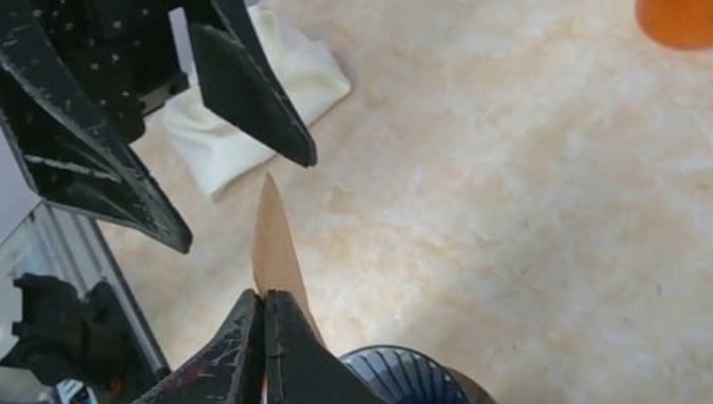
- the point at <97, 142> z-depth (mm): 213
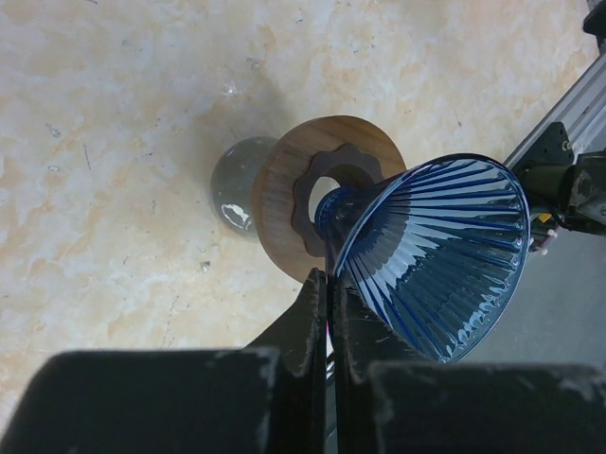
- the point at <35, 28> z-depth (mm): 274
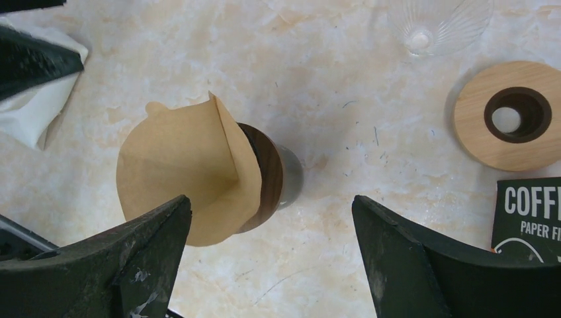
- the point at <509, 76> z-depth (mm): 307
